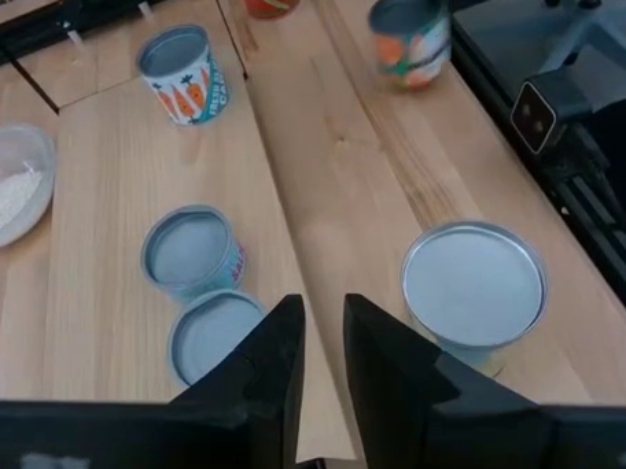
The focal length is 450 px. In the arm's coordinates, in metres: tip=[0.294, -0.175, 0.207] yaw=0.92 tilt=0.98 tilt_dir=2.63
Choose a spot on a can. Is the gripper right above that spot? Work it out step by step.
Can: pixel (176, 63)
Going straight down, the gripper lands at: (366, 455)
Error right in the image ≈ -0.117 m
Error up in the image ≈ 0.276 m
Image right, in the arm's axes = (cos(yaw), sin(yaw)) = (cos(0.92), sin(0.92)) = (0.606, 0.796)
Image up, in the arm's axes = (-sin(yaw), cos(yaw)) = (-0.796, 0.606)
Move = error right · image right + error up · image up = -0.117 · (0.606, 0.796) + 0.276 · (-0.796, 0.606) = (-0.291, 0.074) m
New position = tip + move = (0.294, -0.175) + (-0.291, 0.074) = (0.003, -0.101) m
Distance to move = √((-0.291)² + 0.074²) = 0.300 m
Lined up (within 0.02 m)? 0.300 ≥ 0.02, so no
